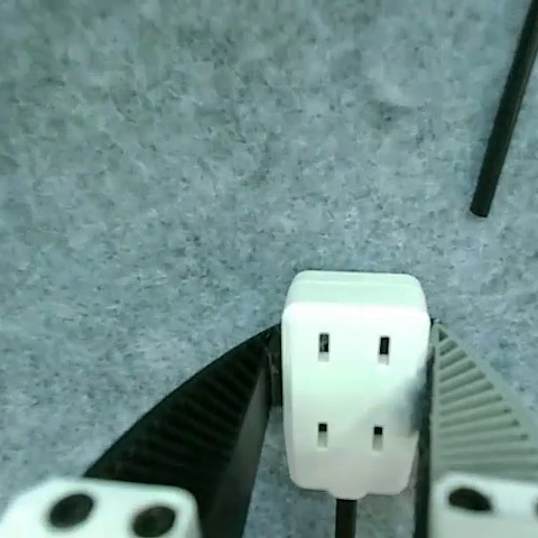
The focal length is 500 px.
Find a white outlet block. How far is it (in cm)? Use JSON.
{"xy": [356, 327], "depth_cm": 10.1}
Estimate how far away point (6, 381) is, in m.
0.132
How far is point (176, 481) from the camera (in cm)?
8.2
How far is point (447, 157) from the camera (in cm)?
10.3
